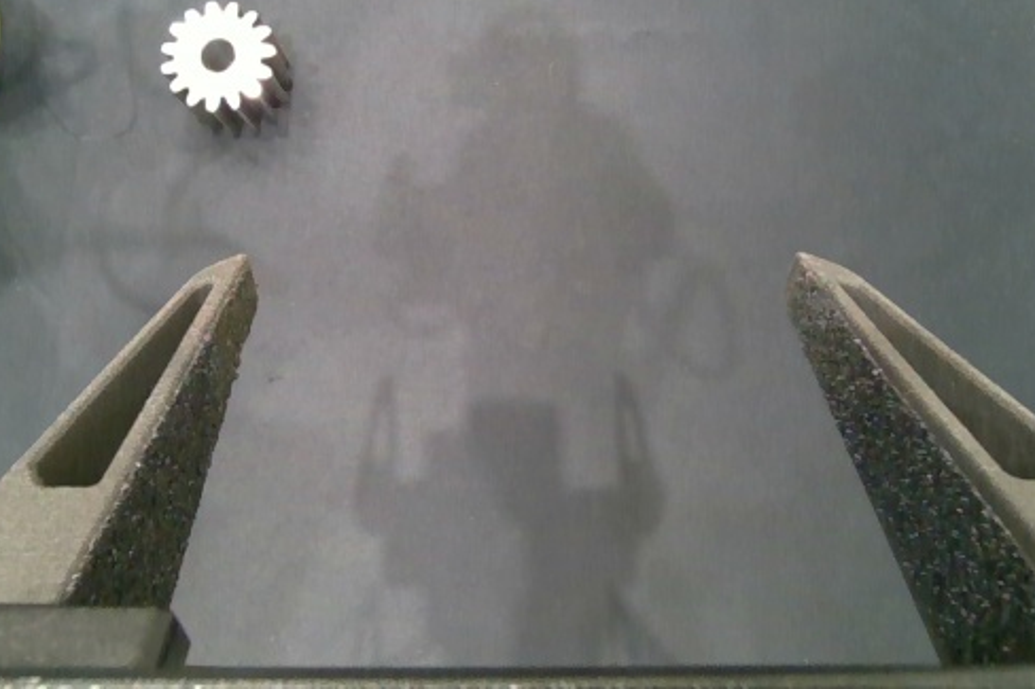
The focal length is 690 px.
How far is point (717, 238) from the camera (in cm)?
31.2
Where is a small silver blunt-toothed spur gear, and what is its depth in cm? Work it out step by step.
Position in the image: (227, 71)
Edges: (182, 20), (271, 108)
Span in pixels = √((271 - 182)² + (108 - 20)²) = 125 px
Physical span ≈ 5.2 cm
Distance = focal length · physical span / span in pixels = 690 · 5.2 / 125 = 28.7 cm
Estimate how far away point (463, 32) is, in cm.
32.6
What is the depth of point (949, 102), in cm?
31.7
